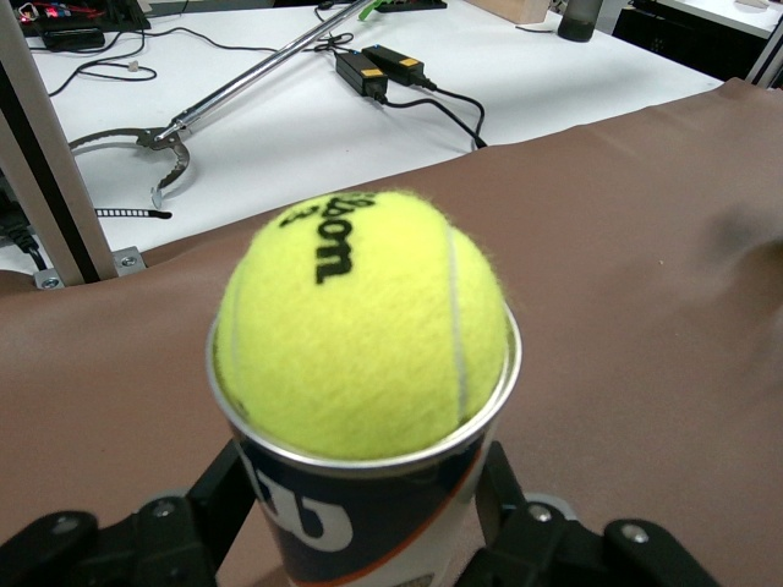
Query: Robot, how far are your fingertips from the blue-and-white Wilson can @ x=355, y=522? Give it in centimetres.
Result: 6.1 centimetres from the fingertips.
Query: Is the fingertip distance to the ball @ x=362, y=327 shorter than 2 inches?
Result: no
